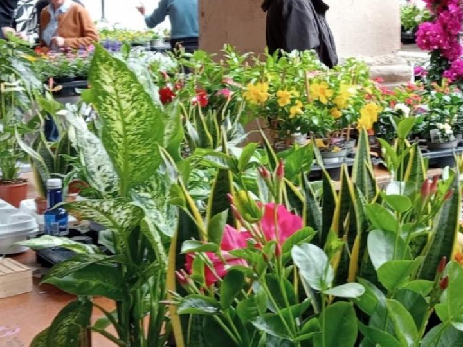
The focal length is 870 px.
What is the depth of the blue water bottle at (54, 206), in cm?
218.0
